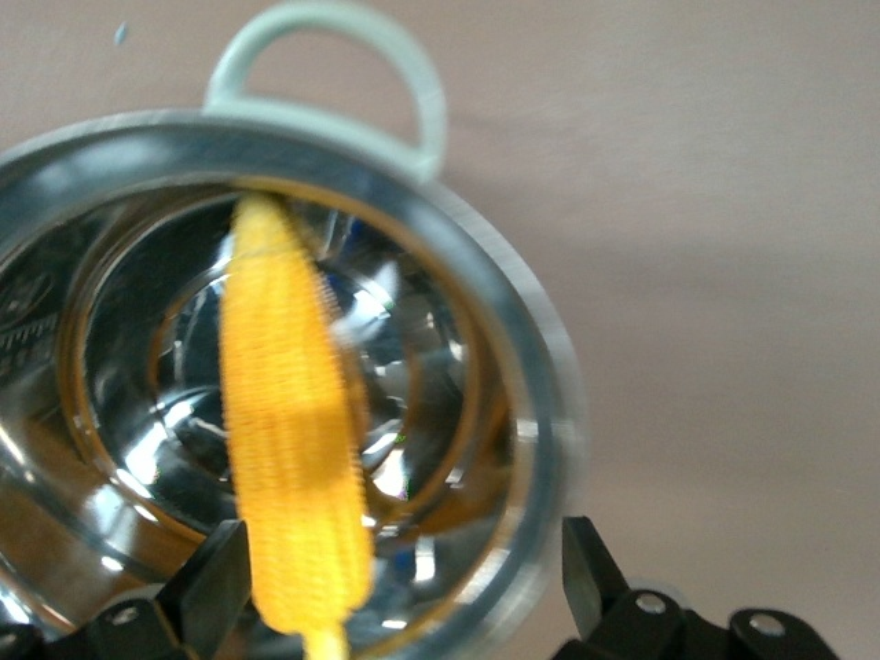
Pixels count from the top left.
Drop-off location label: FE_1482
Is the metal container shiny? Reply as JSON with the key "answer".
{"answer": "yes"}
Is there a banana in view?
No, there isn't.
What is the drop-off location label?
The drop-off location label is FE_1482.
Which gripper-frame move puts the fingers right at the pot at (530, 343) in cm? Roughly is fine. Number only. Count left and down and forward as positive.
-4, -5, +2
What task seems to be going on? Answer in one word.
Picking
